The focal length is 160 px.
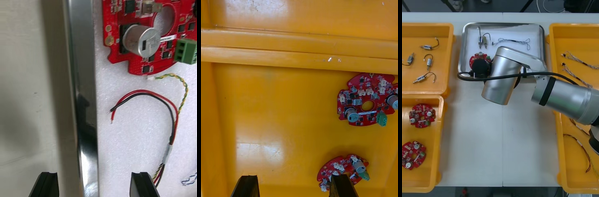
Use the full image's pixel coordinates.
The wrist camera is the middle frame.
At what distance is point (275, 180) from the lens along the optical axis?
11.48 inches

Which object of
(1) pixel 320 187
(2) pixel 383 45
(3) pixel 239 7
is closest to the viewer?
(2) pixel 383 45

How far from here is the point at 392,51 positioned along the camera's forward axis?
15.9 cm

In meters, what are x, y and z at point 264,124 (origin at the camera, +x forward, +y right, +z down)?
(0.253, -0.055, 0.042)

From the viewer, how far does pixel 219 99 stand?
0.776ft

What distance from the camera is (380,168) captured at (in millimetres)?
290

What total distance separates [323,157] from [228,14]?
0.841 feet

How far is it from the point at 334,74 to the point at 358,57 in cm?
6.9

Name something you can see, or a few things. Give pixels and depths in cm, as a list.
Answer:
- yellow bin [275, 112]: 24.6 cm

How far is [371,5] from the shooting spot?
8.04 inches

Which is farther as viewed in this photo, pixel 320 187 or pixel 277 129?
pixel 320 187

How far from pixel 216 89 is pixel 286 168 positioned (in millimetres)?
176

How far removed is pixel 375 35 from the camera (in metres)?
0.216

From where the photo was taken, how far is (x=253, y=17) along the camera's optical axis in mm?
204

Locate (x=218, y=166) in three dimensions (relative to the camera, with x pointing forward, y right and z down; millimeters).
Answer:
(255, -132, 112)

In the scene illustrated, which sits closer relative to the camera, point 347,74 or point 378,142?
point 347,74

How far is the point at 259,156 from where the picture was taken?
27.2cm

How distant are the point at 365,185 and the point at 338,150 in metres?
0.103
